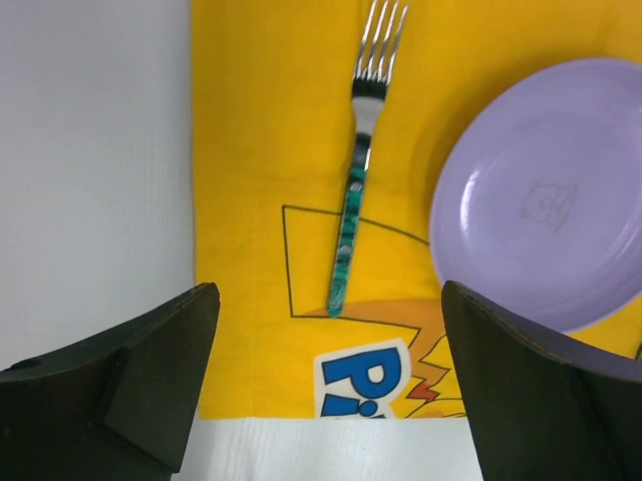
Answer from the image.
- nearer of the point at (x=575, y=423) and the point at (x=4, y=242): the point at (x=575, y=423)
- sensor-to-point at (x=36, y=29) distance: 0.227 m
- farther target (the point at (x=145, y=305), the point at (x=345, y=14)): the point at (x=145, y=305)
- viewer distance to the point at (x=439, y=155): 0.274 m
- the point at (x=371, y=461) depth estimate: 0.366 m
